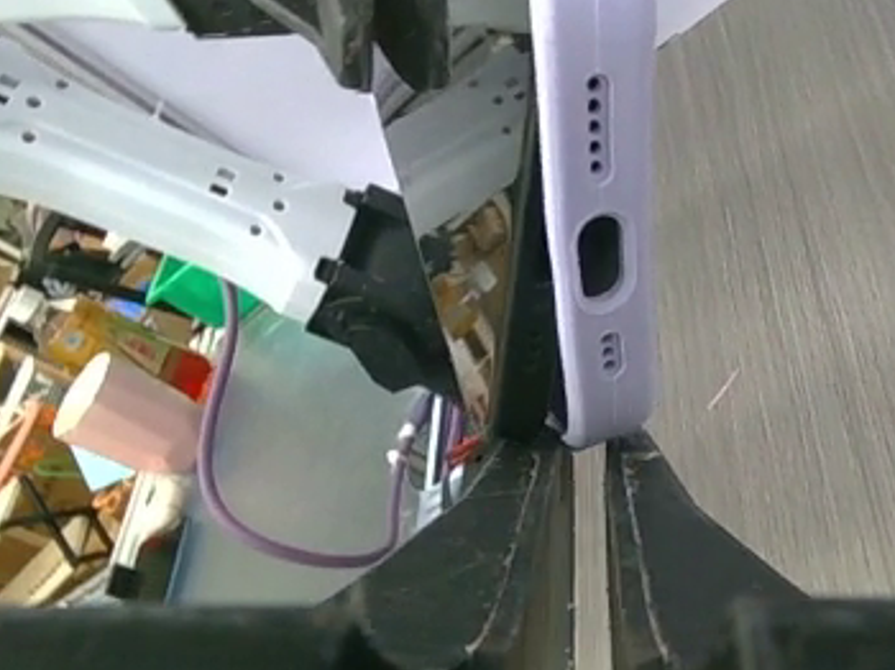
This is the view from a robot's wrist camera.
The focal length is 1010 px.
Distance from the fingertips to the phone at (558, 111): 0.065 m.
